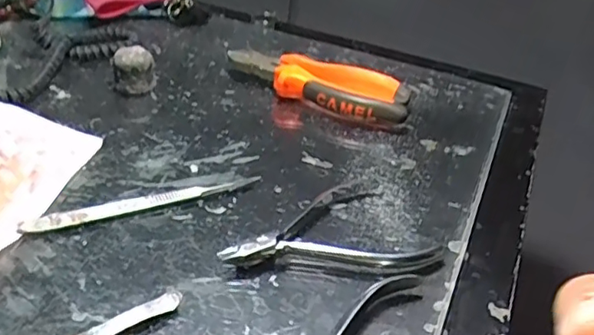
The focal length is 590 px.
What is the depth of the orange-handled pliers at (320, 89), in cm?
47.4
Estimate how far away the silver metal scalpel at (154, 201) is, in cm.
34.2
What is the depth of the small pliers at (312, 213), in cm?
34.2
